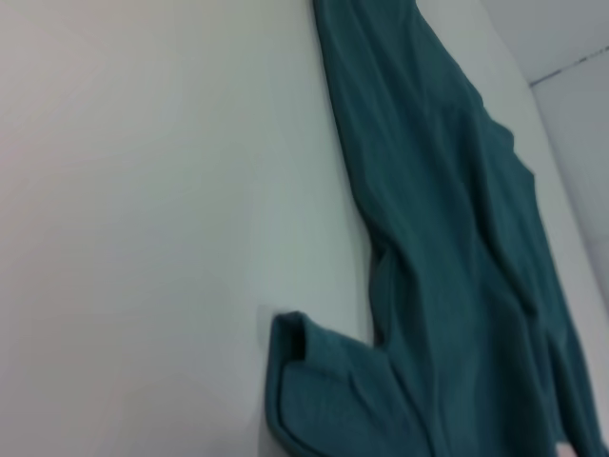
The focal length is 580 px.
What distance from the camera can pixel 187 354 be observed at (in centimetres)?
17.2

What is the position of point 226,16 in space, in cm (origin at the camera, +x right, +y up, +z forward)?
(-3.3, 9.9, 26.8)

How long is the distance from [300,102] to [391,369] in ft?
0.46

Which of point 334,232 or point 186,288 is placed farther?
point 334,232

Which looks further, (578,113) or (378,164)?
(578,113)

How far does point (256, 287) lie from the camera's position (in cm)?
21.1

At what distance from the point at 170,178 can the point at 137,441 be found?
8.5cm

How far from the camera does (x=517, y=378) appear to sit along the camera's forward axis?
384 mm

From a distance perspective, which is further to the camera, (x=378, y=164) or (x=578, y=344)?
(x=578, y=344)

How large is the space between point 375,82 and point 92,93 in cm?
23.9

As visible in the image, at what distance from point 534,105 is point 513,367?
0.92m

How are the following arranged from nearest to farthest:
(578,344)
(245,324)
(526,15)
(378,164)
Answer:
(245,324)
(378,164)
(578,344)
(526,15)

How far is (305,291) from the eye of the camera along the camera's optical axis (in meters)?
0.24

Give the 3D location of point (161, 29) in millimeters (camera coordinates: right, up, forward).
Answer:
(-52, 77, 222)

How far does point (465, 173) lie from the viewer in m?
0.51

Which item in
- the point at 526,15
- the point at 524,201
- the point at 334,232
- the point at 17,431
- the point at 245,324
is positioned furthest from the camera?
the point at 526,15

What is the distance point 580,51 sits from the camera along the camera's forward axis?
1149 mm

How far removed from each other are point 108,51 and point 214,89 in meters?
0.05

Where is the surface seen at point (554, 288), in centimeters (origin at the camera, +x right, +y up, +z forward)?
(27.0, -5.8, 61.8)

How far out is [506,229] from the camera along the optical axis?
1.810 feet

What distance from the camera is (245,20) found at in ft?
0.92

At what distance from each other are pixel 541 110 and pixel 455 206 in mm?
888

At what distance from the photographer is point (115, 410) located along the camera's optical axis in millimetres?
145
